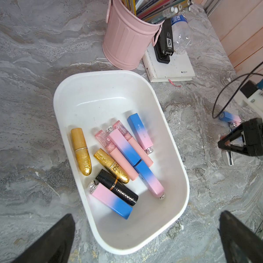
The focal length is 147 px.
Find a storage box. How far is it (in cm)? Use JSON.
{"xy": [100, 74], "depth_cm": 23.4}
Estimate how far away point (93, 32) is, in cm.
32.6
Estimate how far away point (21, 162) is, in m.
0.213
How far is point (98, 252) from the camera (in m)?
0.227
